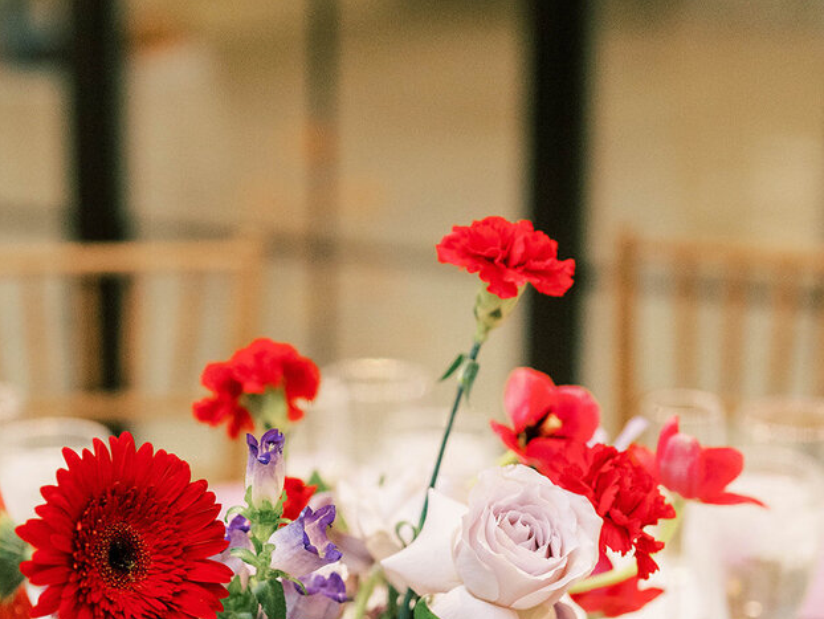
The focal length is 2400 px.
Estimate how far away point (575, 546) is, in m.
0.96
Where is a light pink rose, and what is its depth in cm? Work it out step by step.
Position in the image: (502, 556)
Endpoints: (428, 598), (590, 505)
Size in the image = √((590 - 428)² + (598 - 505)²) = 187 px
Real size ≈ 7.5 cm
Distance = focal length × real size / size in the image = 2400 × 7.5 / 187 = 96.3 cm
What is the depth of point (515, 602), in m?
0.98
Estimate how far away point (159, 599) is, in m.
0.97
